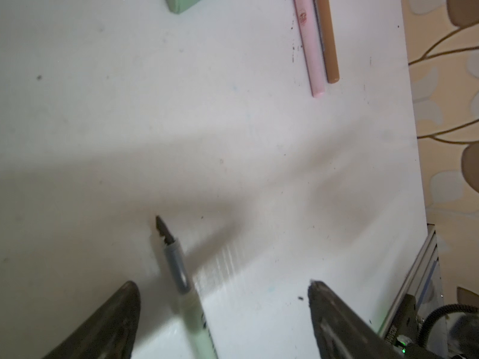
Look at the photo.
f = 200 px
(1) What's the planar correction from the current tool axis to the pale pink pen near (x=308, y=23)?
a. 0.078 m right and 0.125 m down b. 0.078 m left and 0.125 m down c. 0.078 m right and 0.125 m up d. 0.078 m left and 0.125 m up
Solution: c
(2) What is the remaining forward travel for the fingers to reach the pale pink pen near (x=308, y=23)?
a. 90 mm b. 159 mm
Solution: b
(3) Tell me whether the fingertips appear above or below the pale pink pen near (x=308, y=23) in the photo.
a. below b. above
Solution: a
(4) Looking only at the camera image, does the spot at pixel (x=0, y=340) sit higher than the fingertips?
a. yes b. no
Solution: b
